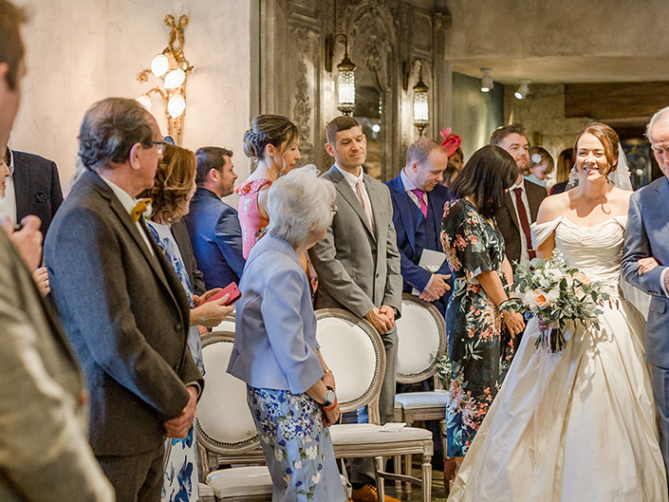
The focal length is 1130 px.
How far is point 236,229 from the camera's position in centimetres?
585

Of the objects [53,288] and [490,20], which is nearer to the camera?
[53,288]

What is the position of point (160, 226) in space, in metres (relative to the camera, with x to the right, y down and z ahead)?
(-0.59, -0.08, 3.85)

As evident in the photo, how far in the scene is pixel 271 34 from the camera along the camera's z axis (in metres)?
8.98

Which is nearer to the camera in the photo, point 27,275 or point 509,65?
point 27,275

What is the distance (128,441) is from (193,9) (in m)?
6.28

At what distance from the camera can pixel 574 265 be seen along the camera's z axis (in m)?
5.38

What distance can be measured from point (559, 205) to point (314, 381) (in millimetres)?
2115

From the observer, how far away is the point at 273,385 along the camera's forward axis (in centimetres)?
390

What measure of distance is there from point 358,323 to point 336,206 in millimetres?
823

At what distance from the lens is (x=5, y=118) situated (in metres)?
1.75

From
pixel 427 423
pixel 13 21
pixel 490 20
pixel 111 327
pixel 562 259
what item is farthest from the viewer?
pixel 490 20

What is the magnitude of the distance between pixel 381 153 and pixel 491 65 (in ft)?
9.49

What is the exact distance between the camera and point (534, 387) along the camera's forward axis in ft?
16.9

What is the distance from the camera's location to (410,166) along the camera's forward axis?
7378 mm

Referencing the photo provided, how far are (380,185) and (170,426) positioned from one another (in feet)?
10.9

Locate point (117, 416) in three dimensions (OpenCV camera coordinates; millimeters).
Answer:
(-579, 440, 3015)

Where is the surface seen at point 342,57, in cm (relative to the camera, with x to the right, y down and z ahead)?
(7, -180, 1049)

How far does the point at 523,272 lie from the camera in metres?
5.25

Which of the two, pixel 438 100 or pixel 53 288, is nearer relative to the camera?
pixel 53 288

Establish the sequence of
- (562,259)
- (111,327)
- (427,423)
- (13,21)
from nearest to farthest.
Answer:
(13,21)
(111,327)
(562,259)
(427,423)

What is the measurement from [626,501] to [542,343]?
2.56ft

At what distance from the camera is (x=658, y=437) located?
199 inches
